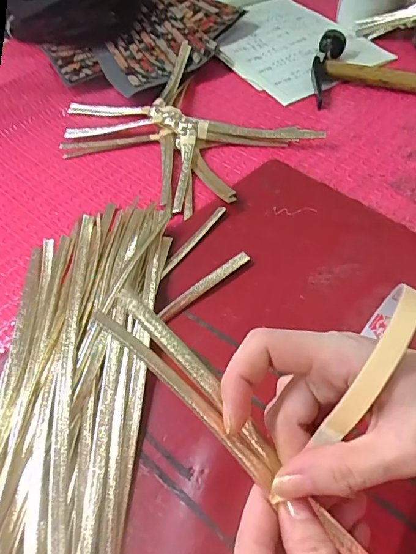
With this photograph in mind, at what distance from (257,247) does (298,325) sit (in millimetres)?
79

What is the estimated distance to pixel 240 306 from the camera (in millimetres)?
348

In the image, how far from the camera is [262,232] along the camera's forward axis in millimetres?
399

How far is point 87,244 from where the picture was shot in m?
0.39

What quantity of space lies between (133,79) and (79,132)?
0.11 m

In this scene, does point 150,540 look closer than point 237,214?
Yes

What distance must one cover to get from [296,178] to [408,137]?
6.14 inches

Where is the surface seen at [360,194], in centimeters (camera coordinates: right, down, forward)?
(15.3, -8.3, 44.8)

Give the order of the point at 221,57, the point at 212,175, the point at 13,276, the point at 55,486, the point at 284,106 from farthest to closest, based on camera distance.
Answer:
the point at 221,57 > the point at 284,106 > the point at 212,175 > the point at 13,276 > the point at 55,486

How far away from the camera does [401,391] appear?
0.17 metres

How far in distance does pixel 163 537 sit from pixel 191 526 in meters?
0.02

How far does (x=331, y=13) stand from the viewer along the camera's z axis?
28.72 inches

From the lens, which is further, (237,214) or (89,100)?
(89,100)

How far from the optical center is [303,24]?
0.66m

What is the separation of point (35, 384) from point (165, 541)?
127 millimetres

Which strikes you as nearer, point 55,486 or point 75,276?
point 55,486

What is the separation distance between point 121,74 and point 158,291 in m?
0.36

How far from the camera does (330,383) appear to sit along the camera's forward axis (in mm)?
181

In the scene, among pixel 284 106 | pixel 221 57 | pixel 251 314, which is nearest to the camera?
pixel 251 314

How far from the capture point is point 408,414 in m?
0.17

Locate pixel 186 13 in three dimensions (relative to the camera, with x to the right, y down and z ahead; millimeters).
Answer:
(-30, -378, 641)

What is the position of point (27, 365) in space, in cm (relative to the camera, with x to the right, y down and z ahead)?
(-12.4, 6.1, 30.6)

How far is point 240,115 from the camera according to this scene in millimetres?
553
